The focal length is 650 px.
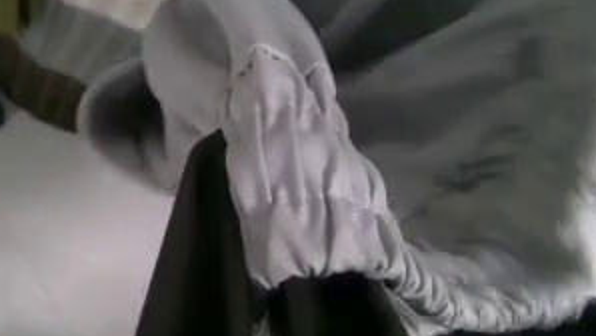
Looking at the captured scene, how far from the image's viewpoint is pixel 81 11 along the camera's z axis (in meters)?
0.684

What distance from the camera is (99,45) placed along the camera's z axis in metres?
0.741

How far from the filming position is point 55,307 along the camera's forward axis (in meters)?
0.852

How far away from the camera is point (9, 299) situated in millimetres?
821

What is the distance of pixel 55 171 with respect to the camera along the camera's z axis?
924 millimetres

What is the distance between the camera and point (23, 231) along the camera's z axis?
864mm
